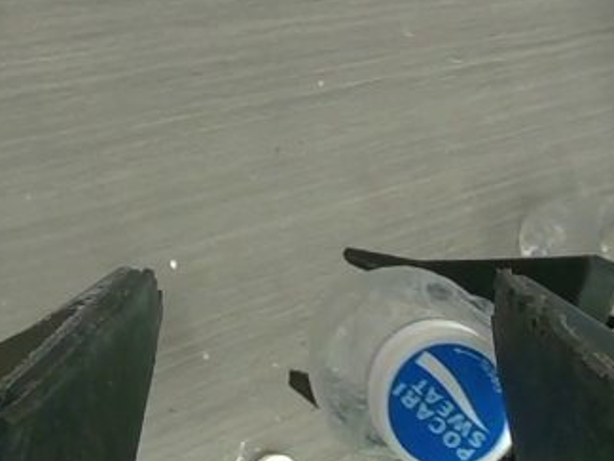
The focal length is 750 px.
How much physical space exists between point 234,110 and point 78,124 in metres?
0.10

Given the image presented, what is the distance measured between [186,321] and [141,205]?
7.9 cm

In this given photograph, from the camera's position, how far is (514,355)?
12.9 cm

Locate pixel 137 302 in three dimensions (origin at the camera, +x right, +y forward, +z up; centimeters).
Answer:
(-3.0, 13.5, -1.3)

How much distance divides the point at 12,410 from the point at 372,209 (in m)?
0.48

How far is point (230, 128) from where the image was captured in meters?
0.51

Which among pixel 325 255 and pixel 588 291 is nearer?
pixel 588 291

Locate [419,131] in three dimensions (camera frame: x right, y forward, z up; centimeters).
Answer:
(8.9, 58.2, 7.8)

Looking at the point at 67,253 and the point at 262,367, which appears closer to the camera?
the point at 67,253

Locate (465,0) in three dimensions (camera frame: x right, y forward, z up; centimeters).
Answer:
(13.4, 61.9, 19.5)

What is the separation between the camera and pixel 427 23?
0.60m

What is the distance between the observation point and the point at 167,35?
0.49 m

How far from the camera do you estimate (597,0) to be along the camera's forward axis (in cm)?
70.1

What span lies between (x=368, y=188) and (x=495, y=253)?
0.13 m

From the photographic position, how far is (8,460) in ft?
0.27

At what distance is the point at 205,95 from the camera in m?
0.50

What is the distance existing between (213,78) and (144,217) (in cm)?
10.6

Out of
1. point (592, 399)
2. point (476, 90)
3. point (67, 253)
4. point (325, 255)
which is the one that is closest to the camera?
point (592, 399)

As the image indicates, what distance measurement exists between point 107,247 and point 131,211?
2.7 centimetres

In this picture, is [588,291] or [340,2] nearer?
[588,291]

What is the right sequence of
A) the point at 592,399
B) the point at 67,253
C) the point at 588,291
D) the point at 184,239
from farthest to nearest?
the point at 184,239 → the point at 67,253 → the point at 588,291 → the point at 592,399

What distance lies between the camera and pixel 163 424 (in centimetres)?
46.7

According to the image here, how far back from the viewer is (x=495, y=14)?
634 mm
